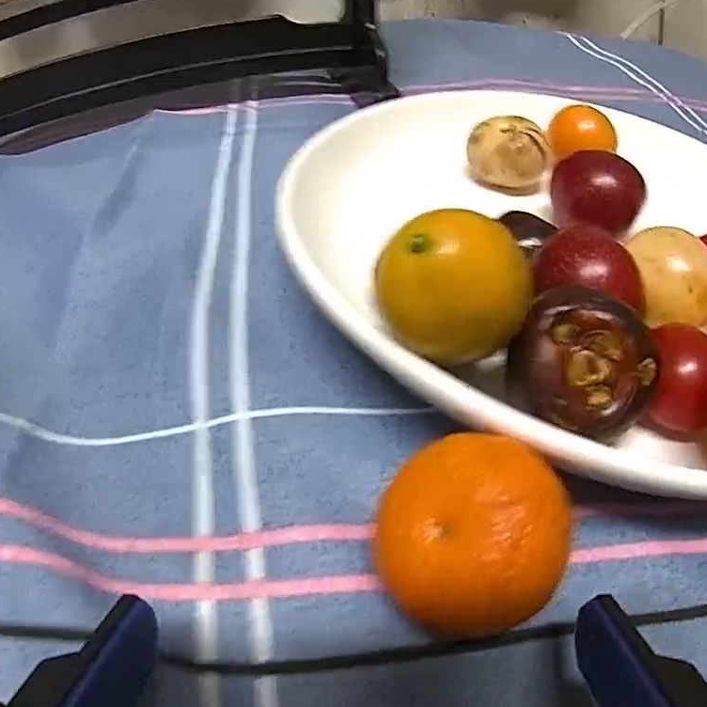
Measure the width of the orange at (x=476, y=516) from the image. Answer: 0.042 meters.
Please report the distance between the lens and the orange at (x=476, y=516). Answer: 0.113 meters.
